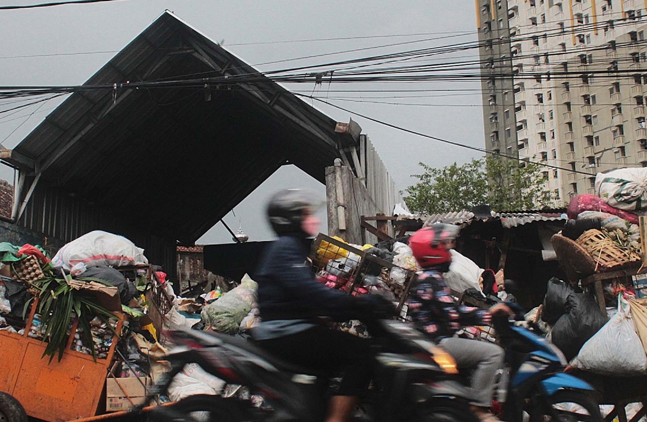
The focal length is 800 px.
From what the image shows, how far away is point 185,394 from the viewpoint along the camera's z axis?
7.81 metres

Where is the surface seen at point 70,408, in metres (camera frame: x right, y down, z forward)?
(-2.46, 1.92, 7.70)

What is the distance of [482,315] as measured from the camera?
5.44 meters

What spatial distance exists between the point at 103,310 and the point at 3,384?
3.85 ft

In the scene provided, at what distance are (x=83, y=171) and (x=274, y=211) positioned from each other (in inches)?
438

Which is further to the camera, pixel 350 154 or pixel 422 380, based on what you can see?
pixel 350 154

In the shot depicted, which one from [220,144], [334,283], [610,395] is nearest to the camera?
[610,395]

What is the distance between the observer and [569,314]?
7.87m

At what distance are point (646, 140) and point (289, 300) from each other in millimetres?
72514

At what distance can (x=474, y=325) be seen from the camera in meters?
5.50

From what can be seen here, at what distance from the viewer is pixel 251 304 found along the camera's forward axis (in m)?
10.1

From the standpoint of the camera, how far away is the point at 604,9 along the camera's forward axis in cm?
7784

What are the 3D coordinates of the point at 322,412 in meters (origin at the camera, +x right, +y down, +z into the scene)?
(-0.01, 1.08, 4.29)

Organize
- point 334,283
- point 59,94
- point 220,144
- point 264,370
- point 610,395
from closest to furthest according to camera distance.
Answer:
point 264,370 < point 610,395 < point 334,283 < point 59,94 < point 220,144

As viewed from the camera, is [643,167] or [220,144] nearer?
[643,167]

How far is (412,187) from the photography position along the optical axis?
45942mm

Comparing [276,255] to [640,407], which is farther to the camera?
[640,407]

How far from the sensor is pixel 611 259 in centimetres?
791

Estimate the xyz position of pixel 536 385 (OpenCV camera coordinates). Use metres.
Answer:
(1.48, 1.21, 5.63)

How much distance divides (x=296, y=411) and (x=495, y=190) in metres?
41.6

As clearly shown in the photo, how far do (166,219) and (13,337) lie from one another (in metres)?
11.7

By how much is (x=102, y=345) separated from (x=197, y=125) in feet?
28.4

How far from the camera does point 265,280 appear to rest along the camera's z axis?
14.4 ft
